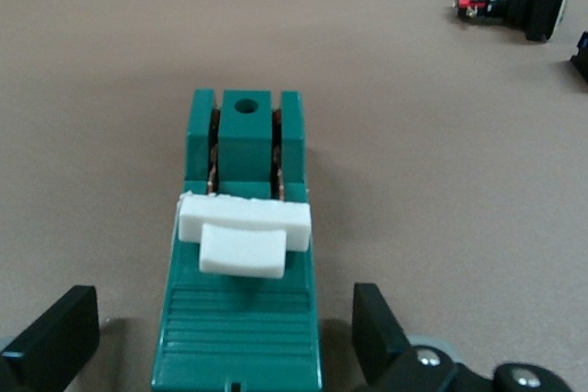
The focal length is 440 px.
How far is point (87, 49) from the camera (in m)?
0.278
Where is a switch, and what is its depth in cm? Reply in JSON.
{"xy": [243, 315], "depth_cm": 11.7}
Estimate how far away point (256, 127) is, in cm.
15.1
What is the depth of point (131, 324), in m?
0.148
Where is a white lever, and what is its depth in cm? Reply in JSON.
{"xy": [244, 234], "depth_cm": 12.1}
